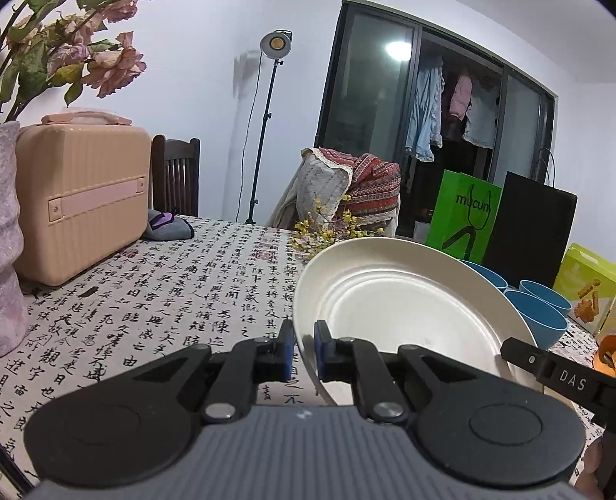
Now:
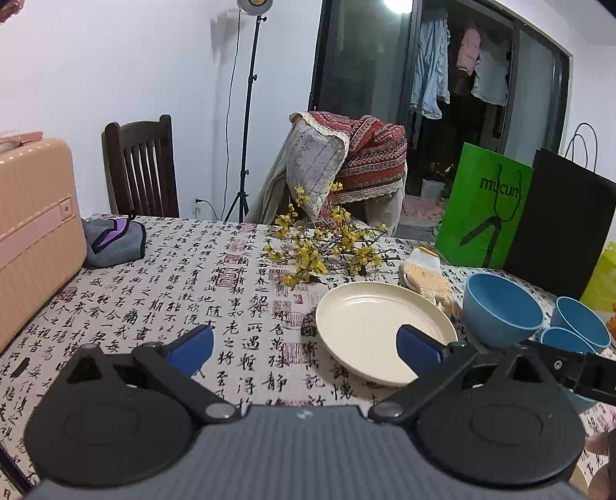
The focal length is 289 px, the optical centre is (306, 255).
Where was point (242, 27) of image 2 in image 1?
[262, 67]
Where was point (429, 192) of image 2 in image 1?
[420, 234]
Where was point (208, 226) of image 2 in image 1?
[240, 226]
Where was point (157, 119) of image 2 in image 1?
[188, 141]
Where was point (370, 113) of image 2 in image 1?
[369, 152]
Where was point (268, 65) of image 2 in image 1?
[281, 105]
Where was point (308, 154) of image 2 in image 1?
[318, 183]
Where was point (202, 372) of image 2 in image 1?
[255, 300]
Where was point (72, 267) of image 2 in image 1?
[135, 233]
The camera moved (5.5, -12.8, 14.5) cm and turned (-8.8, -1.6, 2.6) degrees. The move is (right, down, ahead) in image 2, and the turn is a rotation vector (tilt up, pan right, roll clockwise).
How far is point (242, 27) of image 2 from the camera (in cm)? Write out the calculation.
Match in image 1: (262, 67)
Lens distortion: too large to triangulate
Estimated depth ≈ 127.2 cm
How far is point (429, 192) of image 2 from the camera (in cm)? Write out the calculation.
Match in image 1: (420, 234)
Lens distortion: too large to triangulate
Estimated depth ≈ 356.1 cm
